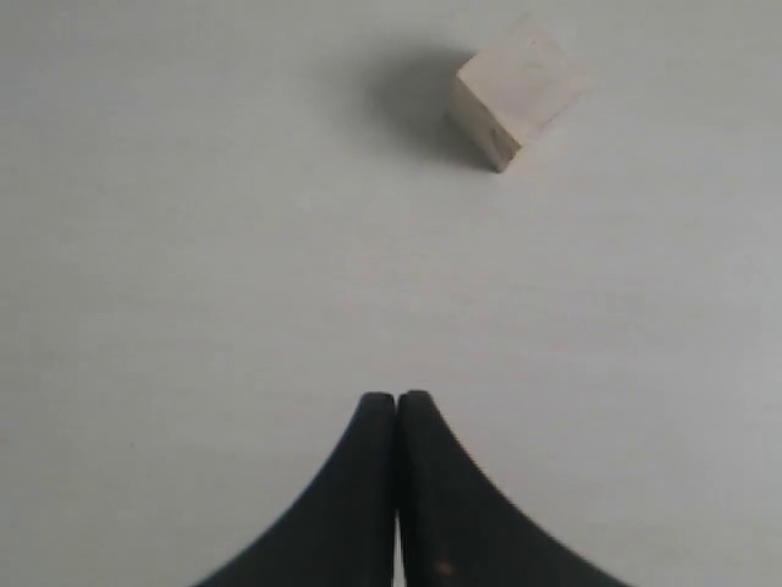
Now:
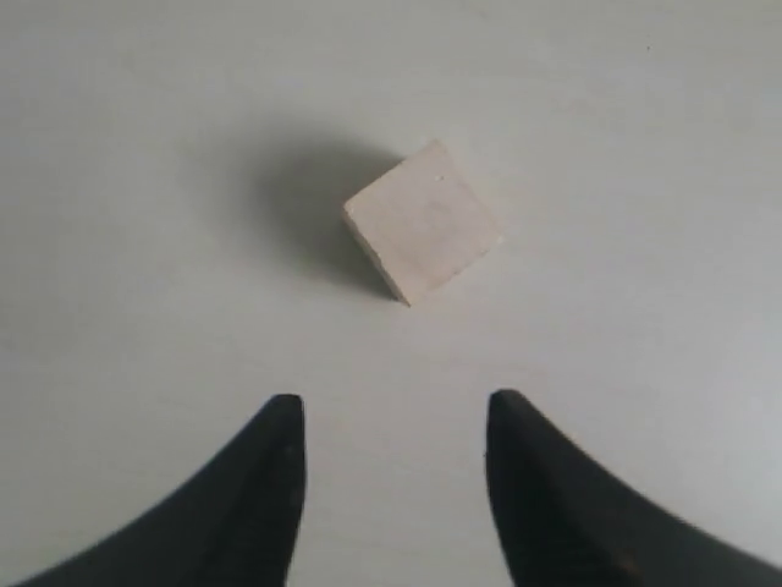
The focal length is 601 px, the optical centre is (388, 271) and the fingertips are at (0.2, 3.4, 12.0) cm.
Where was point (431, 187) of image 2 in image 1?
[526, 51]
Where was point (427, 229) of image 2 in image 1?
[526, 84]
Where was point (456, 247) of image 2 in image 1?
[552, 95]
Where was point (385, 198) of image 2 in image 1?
[490, 62]
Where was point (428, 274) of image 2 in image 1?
[531, 118]
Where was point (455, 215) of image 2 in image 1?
[548, 70]
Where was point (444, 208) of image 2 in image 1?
[538, 66]
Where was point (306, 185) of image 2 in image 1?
[411, 87]
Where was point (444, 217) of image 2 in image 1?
[539, 73]
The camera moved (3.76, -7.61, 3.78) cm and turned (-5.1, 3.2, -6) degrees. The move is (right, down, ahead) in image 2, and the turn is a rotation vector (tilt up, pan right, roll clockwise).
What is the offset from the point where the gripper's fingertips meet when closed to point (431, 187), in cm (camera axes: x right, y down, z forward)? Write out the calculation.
Match in image 1: (526, 51)
Lens distortion: small
With the camera's turn undone = (526, 51) rotated by (5.1, -3.2, 6) degrees = (521, 6)
Disparity in y = 6 - 187 = -181 px
Pixels from centre = 6 - 271 = -265 px
Depth = (focal length × move down - pixels from centre × move ahead) / disparity = (601 × (-7.61) - (-265) × 3.78) / (-181) = (-4573.61 - (-1001.7)) / (-181) = -3571.91 / (-181) = 19.7 cm
Right of the camera = (x - centre x) × depth / focal length = (431 - 388) × 19.7 / 601 = 1.4 cm
Down from the camera = (y - centre y) × depth / focal length = (187 - 271) × 19.7 / 601 = -2.8 cm
Offset = (right, down, depth) - fingertips = (1.4, -2.8, 19.7) - (0.2, 3.4, 12.0) = (1.2, -6.2, 7.7) cm
Is that point where the fingertips would close? no
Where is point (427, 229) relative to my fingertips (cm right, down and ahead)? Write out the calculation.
Match in image 1: (526, 84)
Lens distortion: small
With the camera's turn undone = (526, 84) rotated by (5.1, -3.2, 6) degrees = (517, 41)
Disparity in y = 41 - 229 = -188 px
Pixels from centre = 41 - 271 = -230 px
Depth = (focal length × move down - pixels from centre × move ahead) / disparity = (601 × (-7.61) - (-230) × 3.78) / (-188) = (-4573.61 - (-869.4)) / (-188) = -3704.21 / (-188) = 19.7 cm
Right of the camera = (x - centre x) × depth / focal length = (427 - 388) × 19.7 / 601 = 1.3 cm
Down from the camera = (y - centre y) × depth / focal length = (229 - 271) × 19.7 / 601 = -1.4 cm
Offset = (right, down, depth) - fingertips = (1.3, -1.4, 19.7) - (0.2, 3.4, 12.0) = (1.1, -4.8, 7.7) cm
Is that point where the fingertips would close? no
